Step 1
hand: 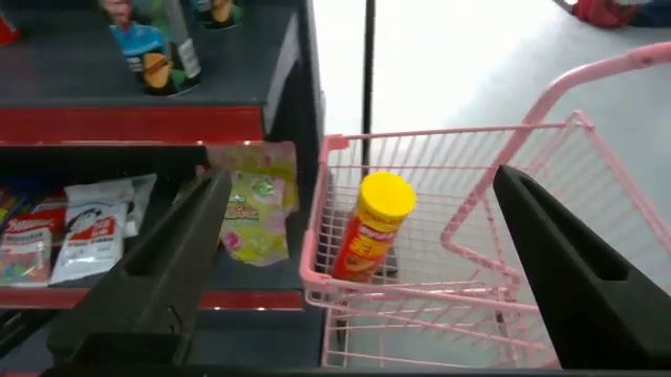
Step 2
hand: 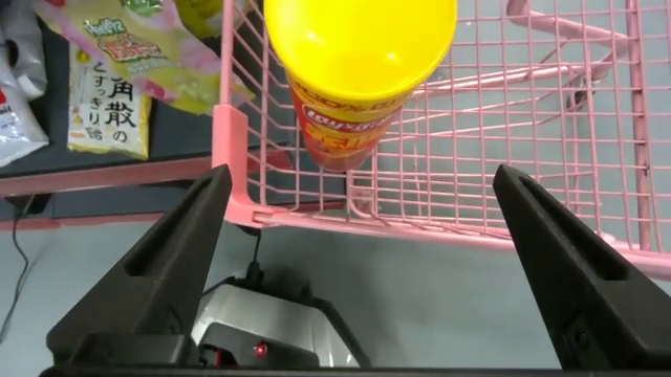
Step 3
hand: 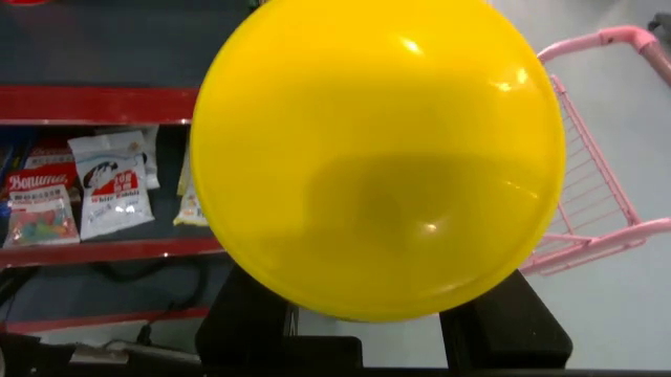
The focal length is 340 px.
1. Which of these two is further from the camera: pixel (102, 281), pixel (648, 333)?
pixel (648, 333)
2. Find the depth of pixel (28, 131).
77.0 cm
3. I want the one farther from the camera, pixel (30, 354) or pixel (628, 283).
pixel (628, 283)
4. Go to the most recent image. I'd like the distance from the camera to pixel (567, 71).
203.6 cm
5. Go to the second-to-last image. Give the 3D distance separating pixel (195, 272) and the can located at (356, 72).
7.9 cm
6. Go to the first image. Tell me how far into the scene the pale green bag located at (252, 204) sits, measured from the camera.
60.8 cm
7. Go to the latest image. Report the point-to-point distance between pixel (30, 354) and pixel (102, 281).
82.8 cm
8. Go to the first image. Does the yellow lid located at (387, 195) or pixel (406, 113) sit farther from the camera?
pixel (406, 113)
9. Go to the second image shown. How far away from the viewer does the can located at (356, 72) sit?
11.3 cm
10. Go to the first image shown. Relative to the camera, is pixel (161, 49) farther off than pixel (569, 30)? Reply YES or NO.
NO
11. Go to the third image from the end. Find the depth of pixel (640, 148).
174.6 cm
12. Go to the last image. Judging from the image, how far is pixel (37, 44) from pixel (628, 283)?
192.7 cm
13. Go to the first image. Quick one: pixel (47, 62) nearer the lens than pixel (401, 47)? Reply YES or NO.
YES
